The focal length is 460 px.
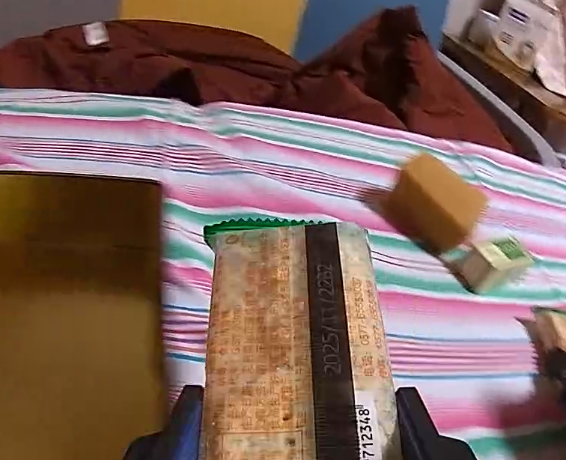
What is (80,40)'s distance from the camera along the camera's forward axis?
763 millimetres

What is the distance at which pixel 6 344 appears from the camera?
0.667 ft

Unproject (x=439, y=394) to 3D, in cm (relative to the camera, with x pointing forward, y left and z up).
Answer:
(24.6, -9.2, -9.5)

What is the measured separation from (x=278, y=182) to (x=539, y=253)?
280 mm

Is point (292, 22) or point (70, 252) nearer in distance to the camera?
point (70, 252)

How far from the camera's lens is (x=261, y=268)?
0.436 feet

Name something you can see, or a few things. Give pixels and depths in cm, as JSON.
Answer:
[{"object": "gold tray", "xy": [62, 293], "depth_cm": 23.9}, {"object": "cracker packet", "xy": [294, 390], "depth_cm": 10.5}]

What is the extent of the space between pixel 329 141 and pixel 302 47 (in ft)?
1.909

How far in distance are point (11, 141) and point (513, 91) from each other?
113.3 centimetres

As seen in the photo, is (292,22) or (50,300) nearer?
(50,300)

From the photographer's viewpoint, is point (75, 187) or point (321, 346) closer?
point (321, 346)

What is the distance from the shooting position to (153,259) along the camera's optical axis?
27.2cm

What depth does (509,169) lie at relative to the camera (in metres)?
0.567

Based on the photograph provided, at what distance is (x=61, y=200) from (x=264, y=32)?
78.9cm

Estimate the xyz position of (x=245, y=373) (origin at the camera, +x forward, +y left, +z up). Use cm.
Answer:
(11.0, 0.9, -3.5)

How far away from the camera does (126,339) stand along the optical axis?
0.228 meters

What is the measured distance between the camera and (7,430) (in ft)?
0.557

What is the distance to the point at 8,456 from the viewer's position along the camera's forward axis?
0.527ft
